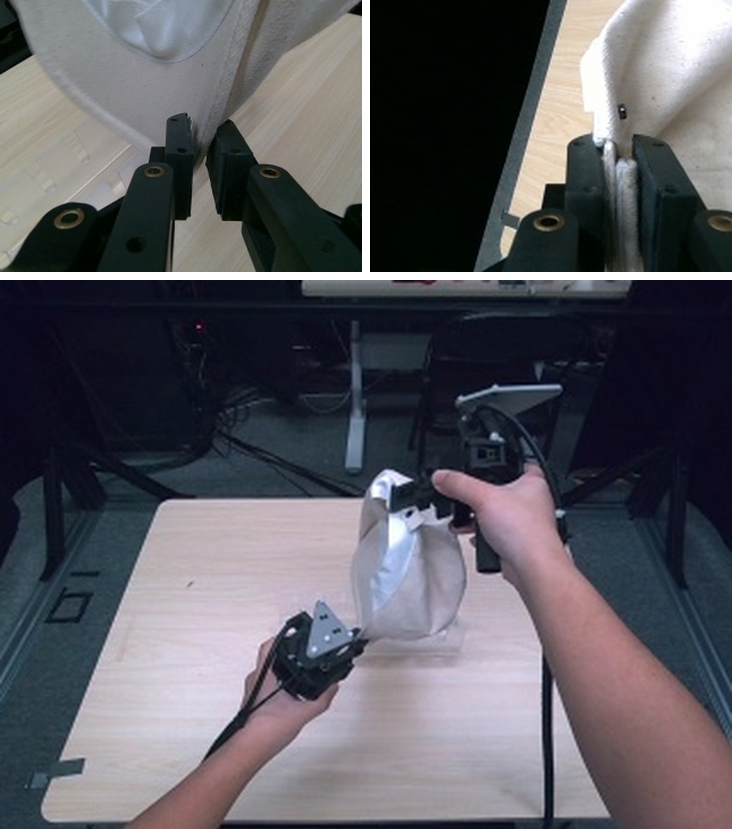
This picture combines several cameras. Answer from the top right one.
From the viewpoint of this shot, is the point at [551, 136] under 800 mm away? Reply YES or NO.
YES
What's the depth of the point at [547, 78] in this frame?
approx. 641 mm
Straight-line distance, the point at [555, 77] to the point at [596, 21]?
approx. 114 mm
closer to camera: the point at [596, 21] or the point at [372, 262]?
the point at [596, 21]
